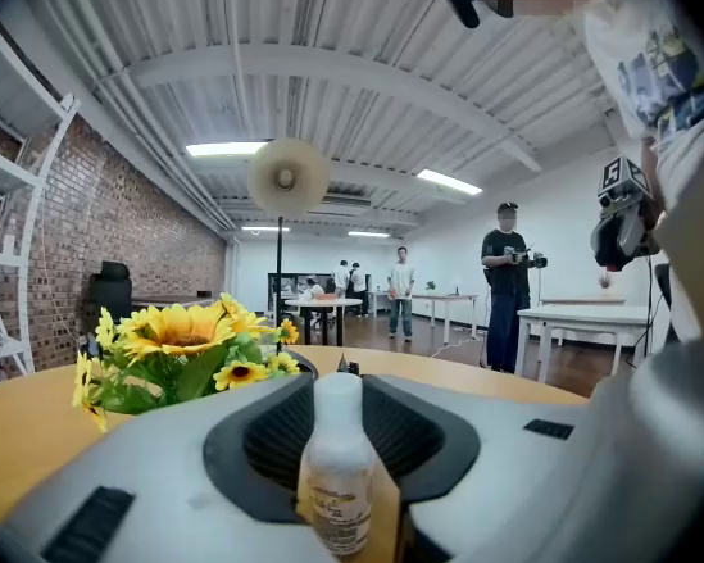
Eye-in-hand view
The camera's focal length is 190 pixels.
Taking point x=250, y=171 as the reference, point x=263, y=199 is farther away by 0.05 m.
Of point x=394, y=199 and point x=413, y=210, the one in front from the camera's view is point x=394, y=199.
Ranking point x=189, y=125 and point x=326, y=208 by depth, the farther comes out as point x=326, y=208.
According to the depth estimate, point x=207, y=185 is 2.98 m from the camera.
